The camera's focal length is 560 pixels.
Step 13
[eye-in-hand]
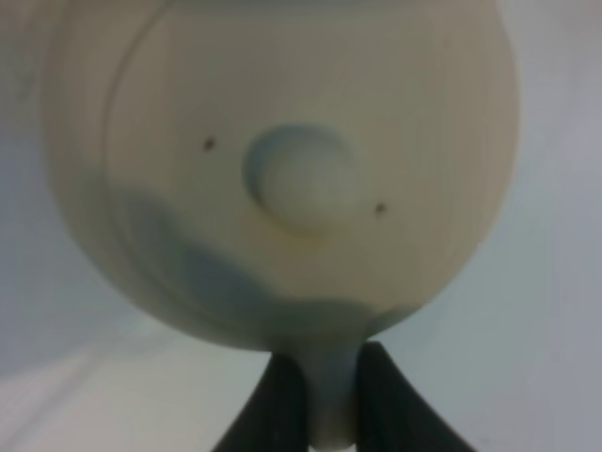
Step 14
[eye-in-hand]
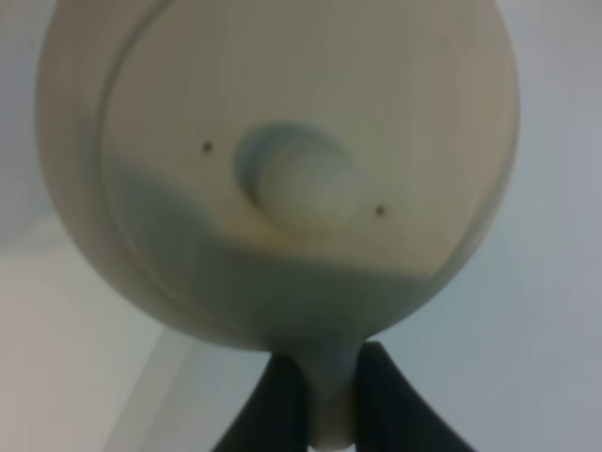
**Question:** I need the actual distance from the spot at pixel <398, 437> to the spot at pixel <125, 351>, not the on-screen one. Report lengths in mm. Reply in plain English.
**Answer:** Roughly 250 mm.

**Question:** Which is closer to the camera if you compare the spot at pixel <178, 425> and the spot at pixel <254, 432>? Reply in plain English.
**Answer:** The spot at pixel <254, 432> is the nearer one.

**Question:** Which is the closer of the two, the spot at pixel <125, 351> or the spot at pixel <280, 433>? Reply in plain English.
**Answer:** The spot at pixel <280, 433> is nearer the lens.

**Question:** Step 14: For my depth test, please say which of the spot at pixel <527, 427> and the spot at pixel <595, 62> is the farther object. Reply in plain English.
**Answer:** The spot at pixel <527, 427> is the more distant one.

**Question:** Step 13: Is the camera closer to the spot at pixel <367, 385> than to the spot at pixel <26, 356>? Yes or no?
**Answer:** Yes

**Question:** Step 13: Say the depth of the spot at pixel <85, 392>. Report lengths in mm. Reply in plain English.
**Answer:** Its depth is about 181 mm.

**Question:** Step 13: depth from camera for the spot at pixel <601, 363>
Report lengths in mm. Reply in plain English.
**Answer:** About 258 mm from the camera.

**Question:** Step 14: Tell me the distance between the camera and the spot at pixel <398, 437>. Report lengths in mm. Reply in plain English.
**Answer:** The depth is 81 mm.

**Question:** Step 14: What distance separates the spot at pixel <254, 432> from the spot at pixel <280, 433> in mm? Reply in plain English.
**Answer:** The distance is about 4 mm.

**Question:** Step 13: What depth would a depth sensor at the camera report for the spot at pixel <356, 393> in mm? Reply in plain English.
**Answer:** I'd say 106 mm.

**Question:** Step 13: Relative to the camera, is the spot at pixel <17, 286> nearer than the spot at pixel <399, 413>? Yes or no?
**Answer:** No

